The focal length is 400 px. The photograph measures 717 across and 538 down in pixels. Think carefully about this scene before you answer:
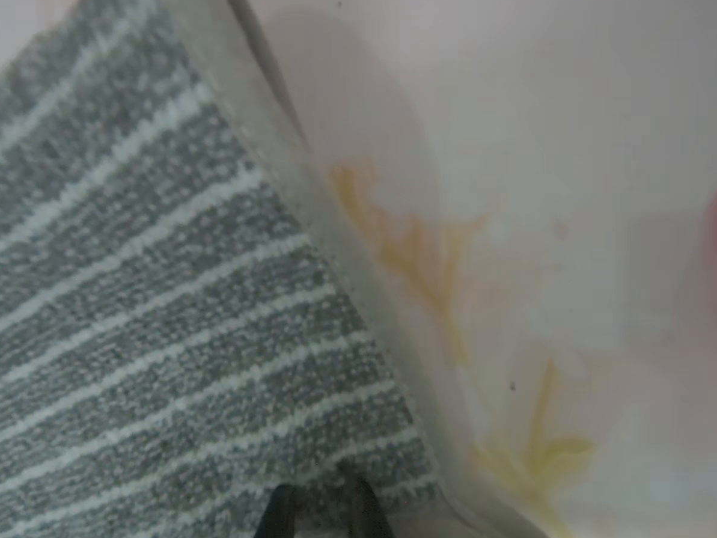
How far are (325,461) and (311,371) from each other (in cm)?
2.2

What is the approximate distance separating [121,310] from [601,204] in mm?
105

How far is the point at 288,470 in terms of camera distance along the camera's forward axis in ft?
0.31

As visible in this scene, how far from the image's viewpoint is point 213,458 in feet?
0.31

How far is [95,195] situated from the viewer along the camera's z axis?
2.91 inches

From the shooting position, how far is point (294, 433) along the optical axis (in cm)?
9.1

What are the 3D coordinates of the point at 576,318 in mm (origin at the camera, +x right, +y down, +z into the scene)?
(48, 10, 95)

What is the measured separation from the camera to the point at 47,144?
0.235 ft

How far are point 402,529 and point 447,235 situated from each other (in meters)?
0.06

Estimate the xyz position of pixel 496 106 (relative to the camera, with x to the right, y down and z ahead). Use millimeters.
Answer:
(28, -32, 90)

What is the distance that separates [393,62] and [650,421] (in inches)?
3.70

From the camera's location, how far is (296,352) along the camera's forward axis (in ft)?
0.29

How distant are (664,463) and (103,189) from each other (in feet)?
0.44

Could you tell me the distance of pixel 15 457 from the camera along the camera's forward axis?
0.09 metres

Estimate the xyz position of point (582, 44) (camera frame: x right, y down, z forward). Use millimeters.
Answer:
(44, -42, 87)

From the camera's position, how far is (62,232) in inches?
3.00

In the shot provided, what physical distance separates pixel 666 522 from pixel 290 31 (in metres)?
0.14

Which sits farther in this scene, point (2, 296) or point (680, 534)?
point (680, 534)

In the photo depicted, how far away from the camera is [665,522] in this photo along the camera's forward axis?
10.1cm
